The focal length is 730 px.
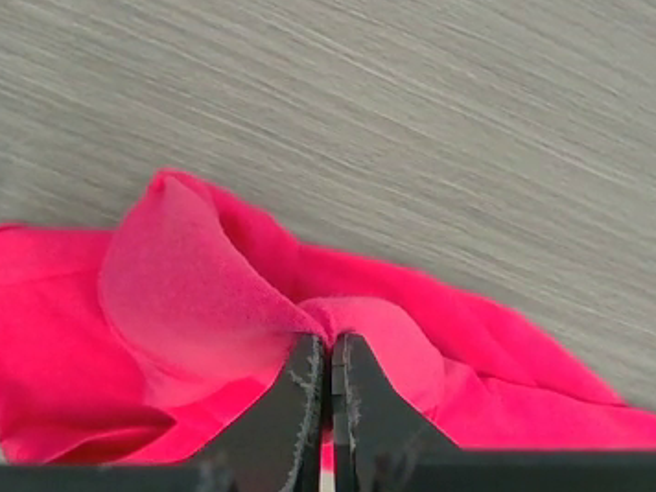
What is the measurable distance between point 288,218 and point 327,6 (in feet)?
0.440

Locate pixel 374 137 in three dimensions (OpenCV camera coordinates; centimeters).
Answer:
(2.9, -6.6, 44.2)

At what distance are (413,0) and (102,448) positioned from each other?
0.323 metres

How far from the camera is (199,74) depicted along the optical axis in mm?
417

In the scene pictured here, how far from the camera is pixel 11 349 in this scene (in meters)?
0.365

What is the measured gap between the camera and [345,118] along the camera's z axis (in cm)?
43.8

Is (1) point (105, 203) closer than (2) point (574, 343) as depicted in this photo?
Yes

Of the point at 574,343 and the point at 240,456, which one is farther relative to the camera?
the point at 574,343

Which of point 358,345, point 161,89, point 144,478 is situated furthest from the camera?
point 161,89

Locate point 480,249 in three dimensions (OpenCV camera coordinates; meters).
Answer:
(0.095, 0.002, 0.452)

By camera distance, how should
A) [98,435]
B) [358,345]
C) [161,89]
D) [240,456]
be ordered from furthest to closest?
1. [161,89]
2. [98,435]
3. [358,345]
4. [240,456]

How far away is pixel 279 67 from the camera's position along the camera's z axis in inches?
16.95

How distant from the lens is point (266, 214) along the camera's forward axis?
405 millimetres

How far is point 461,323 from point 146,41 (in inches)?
9.52

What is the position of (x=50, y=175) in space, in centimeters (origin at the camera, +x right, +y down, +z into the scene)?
(-14.7, -3.7, 38.8)

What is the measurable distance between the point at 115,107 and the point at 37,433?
17.6cm

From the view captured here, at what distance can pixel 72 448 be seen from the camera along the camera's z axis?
0.362 metres

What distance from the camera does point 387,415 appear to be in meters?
0.099

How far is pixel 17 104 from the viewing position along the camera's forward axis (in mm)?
388

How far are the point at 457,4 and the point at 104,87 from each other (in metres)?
0.229

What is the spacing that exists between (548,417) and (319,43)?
0.871 ft

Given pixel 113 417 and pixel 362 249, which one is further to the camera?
pixel 362 249

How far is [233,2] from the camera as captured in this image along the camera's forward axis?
428 millimetres
